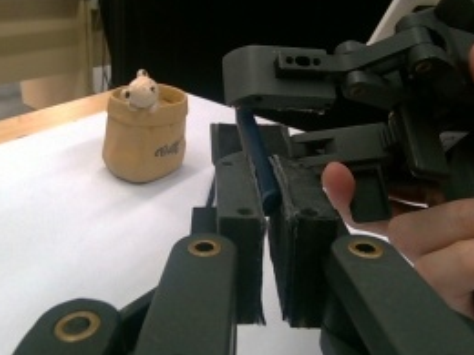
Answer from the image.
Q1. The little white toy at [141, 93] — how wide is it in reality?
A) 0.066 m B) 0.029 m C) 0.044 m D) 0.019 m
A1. B)

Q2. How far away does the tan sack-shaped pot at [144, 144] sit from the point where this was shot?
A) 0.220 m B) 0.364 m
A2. B)

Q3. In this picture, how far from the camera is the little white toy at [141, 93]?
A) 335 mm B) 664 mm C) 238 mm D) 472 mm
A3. A)

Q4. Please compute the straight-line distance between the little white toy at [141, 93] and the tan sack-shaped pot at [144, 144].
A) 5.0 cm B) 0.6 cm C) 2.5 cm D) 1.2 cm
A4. A)

